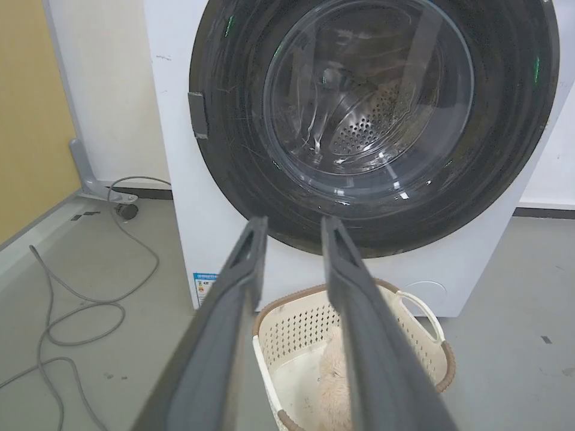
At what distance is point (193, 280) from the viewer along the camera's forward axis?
633 mm

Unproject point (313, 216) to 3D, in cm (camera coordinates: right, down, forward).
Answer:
(4.5, 0.3, 50.8)

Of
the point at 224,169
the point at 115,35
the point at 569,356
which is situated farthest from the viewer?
the point at 115,35

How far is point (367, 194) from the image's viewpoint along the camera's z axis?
0.531 metres

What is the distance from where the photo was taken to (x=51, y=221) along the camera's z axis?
0.969 m

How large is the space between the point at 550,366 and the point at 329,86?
2.516ft

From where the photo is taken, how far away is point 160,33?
0.388 meters

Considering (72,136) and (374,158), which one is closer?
(374,158)

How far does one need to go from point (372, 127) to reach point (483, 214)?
0.264 metres

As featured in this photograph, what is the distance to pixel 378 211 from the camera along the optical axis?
1.670 ft

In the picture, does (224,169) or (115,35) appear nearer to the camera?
(224,169)

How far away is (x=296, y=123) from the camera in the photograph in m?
0.489

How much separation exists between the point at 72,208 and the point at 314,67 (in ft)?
3.416

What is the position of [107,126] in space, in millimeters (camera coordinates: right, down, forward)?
(-626, -309, 1023)

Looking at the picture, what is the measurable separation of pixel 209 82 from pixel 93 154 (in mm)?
920

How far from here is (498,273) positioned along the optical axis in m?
0.853

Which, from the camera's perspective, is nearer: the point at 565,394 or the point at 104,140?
the point at 565,394

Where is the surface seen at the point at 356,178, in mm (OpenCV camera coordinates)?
(126, -68, 536)

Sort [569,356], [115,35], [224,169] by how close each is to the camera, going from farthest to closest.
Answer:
1. [115,35]
2. [569,356]
3. [224,169]

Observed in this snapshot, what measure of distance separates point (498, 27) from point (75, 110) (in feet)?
3.908

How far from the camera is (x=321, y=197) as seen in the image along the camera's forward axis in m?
0.523

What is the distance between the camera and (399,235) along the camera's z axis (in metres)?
0.512

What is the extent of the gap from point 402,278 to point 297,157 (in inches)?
13.38
